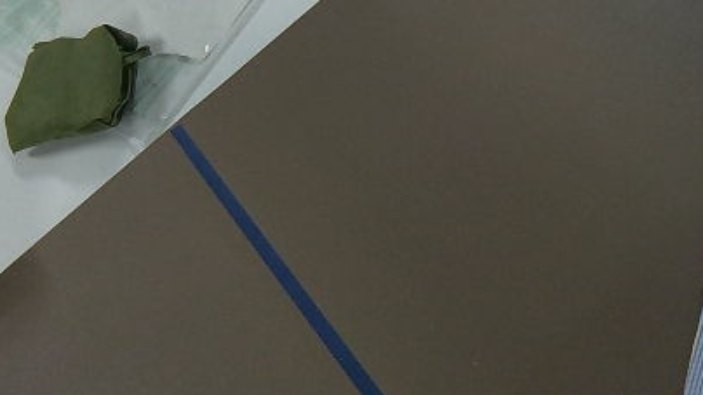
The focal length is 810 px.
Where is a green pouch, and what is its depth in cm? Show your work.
Position in the image: (66, 87)
Endpoints: (11, 103), (138, 67)
Size in pixels = sqrt((138 - 11)^2 + (103 - 67)^2) = 132 px
Real size ≈ 12.3 cm
Distance = focal length * real size / size in pixels = 810 * 12.3 / 132 = 75.5 cm
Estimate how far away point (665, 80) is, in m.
0.513
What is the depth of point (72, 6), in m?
0.854
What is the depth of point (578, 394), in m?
0.444
